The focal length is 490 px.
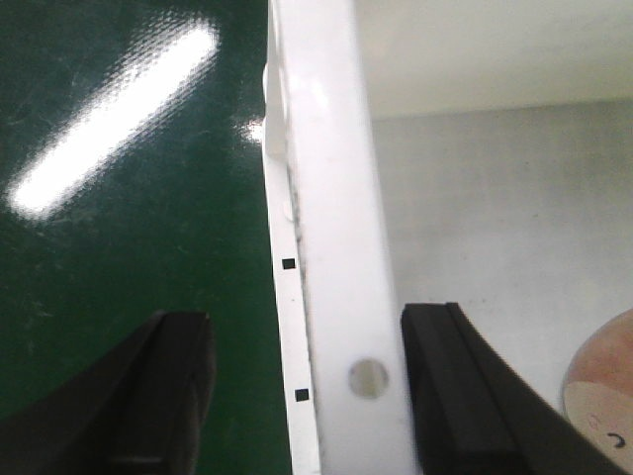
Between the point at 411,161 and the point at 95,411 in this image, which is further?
the point at 411,161

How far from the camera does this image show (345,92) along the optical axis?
0.300ft

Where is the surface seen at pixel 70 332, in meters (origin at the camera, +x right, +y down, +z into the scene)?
(-0.137, 0.069, 0.293)

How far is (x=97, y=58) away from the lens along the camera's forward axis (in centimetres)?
32.8

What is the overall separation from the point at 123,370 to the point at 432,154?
0.876 ft

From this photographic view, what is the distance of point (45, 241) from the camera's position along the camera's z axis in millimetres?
302

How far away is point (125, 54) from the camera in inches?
12.98

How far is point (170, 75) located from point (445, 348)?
292 mm

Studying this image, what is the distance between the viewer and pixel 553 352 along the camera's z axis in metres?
0.299

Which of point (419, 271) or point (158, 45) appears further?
point (158, 45)

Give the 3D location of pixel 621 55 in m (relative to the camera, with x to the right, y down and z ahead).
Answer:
(0.174, -0.087, 0.267)

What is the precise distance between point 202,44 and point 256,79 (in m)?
0.045

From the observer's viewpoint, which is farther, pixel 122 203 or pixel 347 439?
pixel 122 203

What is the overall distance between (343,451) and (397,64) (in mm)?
207

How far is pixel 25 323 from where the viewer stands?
29.2cm

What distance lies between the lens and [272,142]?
300 mm

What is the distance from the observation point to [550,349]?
29.9 cm

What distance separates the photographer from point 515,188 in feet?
1.032

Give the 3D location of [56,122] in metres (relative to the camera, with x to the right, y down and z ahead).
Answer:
(-0.158, -0.060, 0.318)

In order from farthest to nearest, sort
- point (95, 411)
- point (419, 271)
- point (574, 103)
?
point (574, 103) → point (419, 271) → point (95, 411)

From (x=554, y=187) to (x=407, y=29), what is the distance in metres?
0.167

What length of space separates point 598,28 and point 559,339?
0.179m

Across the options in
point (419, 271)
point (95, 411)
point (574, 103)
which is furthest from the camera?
point (574, 103)
